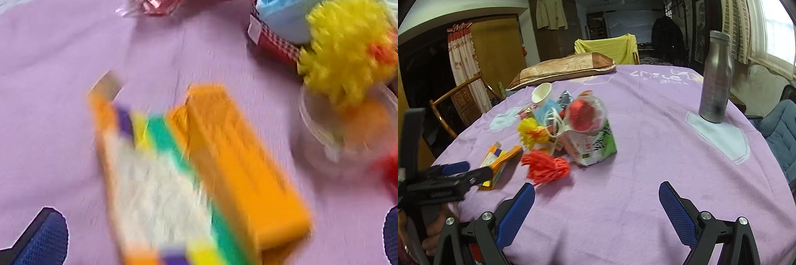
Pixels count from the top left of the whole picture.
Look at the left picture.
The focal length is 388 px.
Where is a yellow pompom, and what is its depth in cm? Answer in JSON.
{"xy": [347, 49], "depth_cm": 15.4}
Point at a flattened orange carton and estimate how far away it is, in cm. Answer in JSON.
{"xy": [191, 195], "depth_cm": 14.6}
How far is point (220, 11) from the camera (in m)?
0.274
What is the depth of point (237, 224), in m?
0.125
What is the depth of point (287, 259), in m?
0.120
